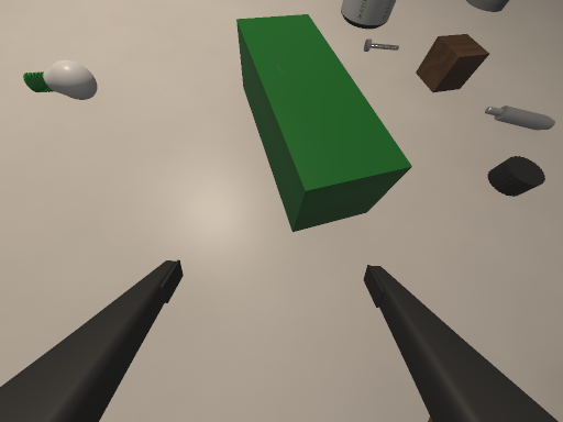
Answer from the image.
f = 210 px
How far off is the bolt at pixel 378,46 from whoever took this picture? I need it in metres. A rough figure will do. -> about 0.21 m
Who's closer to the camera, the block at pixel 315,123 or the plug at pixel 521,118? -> the block
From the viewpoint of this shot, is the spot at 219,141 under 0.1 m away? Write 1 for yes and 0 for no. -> 0
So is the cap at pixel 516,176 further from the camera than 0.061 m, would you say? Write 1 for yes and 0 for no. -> 1
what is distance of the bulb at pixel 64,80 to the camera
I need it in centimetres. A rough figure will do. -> about 14 cm
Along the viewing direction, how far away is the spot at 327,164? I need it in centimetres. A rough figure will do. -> about 9 cm
